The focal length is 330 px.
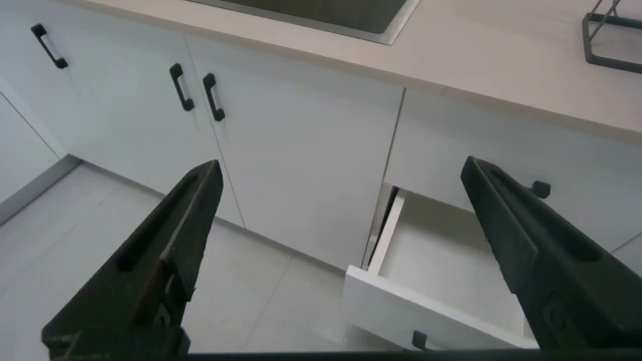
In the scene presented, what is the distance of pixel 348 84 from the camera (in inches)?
17.72

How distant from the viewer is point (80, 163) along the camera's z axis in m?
1.203

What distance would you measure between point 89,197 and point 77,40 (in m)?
0.650

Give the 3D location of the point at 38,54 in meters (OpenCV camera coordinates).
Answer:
(-0.654, -0.294, 0.755)

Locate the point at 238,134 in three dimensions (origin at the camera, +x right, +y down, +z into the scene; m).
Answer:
(-0.160, -0.092, 0.644)

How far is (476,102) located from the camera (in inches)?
15.17

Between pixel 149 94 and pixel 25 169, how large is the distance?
735 millimetres

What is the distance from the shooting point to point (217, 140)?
2.260 feet

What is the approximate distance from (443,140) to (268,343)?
71.2 cm

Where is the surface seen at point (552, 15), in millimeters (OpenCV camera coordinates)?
(405, -288, 563)

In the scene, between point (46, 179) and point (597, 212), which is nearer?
point (597, 212)

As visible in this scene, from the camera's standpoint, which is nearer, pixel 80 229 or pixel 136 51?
pixel 136 51

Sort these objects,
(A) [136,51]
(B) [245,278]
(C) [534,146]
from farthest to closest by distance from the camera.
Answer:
(B) [245,278] → (A) [136,51] → (C) [534,146]

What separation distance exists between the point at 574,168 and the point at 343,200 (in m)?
0.370

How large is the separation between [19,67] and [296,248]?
853 millimetres

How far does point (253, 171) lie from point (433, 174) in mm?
383

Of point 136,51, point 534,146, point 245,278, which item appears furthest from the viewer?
point 245,278

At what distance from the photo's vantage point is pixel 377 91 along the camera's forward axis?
0.438 metres

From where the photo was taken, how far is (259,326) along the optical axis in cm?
89.1

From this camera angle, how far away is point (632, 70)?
1.476ft

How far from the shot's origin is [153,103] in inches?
27.30

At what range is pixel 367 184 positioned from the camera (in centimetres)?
58.9

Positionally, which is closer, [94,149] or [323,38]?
[323,38]
